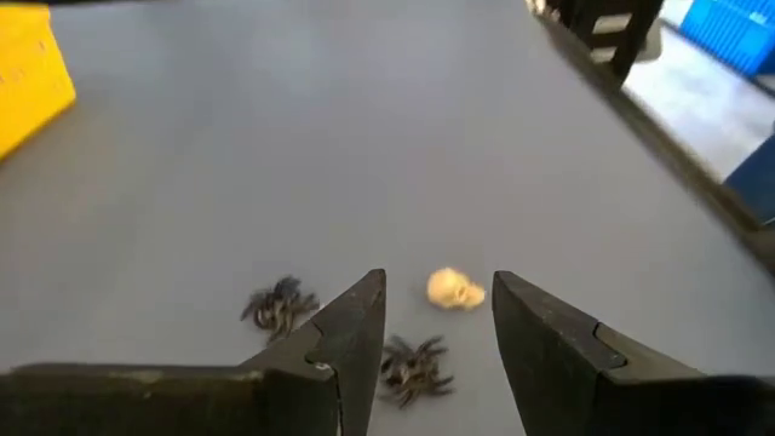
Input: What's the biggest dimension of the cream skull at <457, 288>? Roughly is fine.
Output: 3cm
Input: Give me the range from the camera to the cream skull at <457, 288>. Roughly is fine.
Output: 17cm
